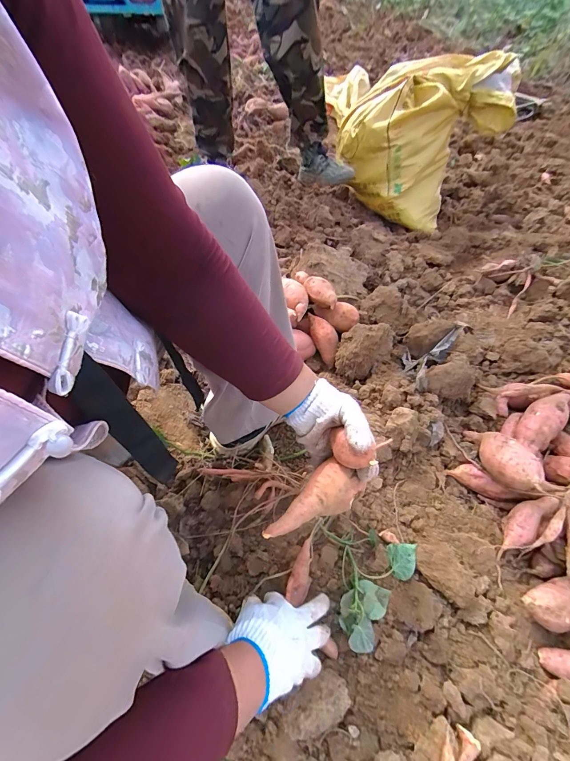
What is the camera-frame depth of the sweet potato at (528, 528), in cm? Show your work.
Opposite edges: (497, 558), (559, 500)
Real size across the view ≈ 13.8 cm
Apparent size = √((559 - 497)² + (558 - 500)²) = 85 px
Focal length ≈ 340 px
Depth = focal length × real size / apparent size = 340 × 13.8 / 85 = 55.2 cm
